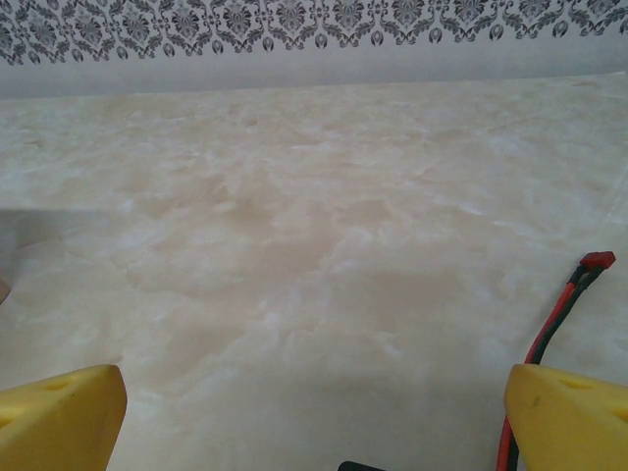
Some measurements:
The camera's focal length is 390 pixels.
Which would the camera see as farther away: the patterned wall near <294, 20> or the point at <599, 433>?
The patterned wall near <294, 20> is farther.
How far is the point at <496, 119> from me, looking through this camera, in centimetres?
Estimated at 34.6 cm.
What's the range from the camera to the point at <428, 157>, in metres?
Around 0.311 m.
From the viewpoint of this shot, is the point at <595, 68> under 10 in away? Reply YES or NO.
NO
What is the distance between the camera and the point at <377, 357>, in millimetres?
Around 190 mm.
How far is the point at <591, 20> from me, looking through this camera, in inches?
14.6 in, roughly.
